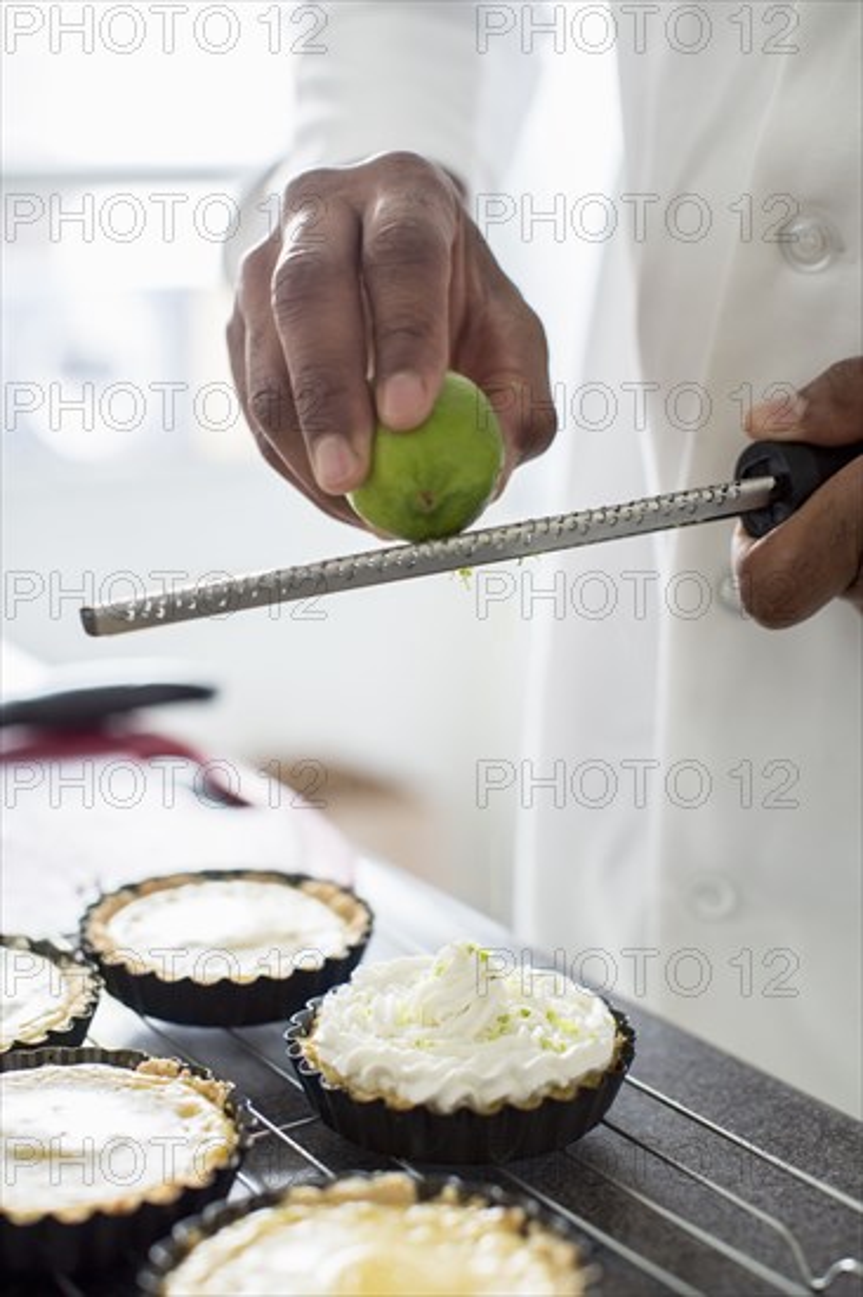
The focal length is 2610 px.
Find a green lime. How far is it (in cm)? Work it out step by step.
Position in the image: (435, 468)
Edge pixels: (383, 531), (489, 402)
Span in pixels = √((489 - 383)² + (531 - 402)²) = 167 px
Real span ≈ 5.1 cm
Distance from the camera = focal length · real span / span in pixels = 2610 · 5.1 / 167 = 79.7 cm
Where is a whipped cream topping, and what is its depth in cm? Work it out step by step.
Position in the image: (460, 1031)
Edge pixels: (312, 1034), (614, 1031)
Span in pixels = √((614 - 312)² + (1034 - 1031)²) = 302 px
Real span ≈ 9.5 cm
Distance from the camera = focal length · real span / span in pixels = 2610 · 9.5 / 302 = 82.1 cm
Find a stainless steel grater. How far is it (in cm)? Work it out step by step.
Position in the image: (430, 557)
Edge pixels: (86, 623), (769, 491)
Span in pixels = √((769 - 86)² + (623 - 491)²) = 696 px
Real span ≈ 20.8 cm
Distance from the camera = focal length · real span / span in pixels = 2610 · 20.8 / 696 = 78.0 cm
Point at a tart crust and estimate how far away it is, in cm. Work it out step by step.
Position in the image: (222, 989)
Edge pixels: (97, 963), (364, 949)
Span in pixels = √((364 - 97)² + (963 - 949)²) = 267 px
Real span ≈ 9.0 cm
Distance from the camera = focal length · real span / span in pixels = 2610 · 9.0 / 267 = 88.0 cm
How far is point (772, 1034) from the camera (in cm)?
101.4
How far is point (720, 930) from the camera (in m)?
1.011
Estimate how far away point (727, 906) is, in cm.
100.8
